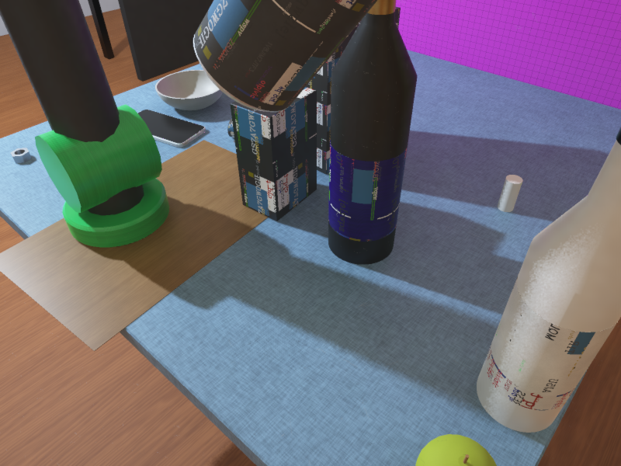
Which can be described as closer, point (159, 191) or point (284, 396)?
point (284, 396)

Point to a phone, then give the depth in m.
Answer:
(171, 128), 0.874 m

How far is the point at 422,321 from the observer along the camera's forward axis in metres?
0.547

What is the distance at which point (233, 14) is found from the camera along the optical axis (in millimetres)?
234

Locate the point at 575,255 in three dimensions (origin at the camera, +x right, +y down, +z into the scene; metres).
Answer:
(0.180, 0.015, 0.327)

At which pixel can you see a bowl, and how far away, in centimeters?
[188,88], 99.3 centimeters

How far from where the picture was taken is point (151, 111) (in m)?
0.925

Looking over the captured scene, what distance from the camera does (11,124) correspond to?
2187 millimetres

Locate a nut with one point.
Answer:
(21, 155)

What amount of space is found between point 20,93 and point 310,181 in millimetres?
2345

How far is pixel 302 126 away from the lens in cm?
63.9

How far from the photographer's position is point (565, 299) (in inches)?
13.30

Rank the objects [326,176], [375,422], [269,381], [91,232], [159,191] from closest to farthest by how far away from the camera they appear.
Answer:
[375,422]
[269,381]
[91,232]
[159,191]
[326,176]

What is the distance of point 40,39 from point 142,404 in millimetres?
885

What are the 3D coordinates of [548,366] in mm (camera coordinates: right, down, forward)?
(189, 106, 382)

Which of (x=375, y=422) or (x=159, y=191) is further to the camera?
(x=159, y=191)

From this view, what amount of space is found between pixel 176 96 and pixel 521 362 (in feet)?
2.703

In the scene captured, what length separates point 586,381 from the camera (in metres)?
1.174

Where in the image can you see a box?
(276, 154)

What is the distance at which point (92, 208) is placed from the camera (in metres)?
0.637

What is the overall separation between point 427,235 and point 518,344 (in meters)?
0.281
